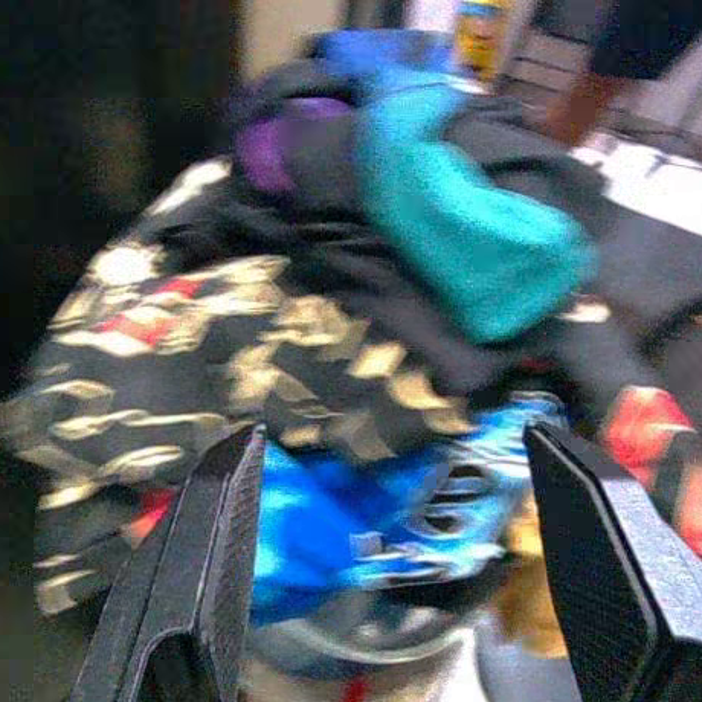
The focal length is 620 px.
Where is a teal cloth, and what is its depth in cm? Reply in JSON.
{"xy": [501, 255], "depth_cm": 21.5}
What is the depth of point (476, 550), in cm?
26.1
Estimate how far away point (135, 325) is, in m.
0.27
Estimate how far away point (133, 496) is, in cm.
27.5
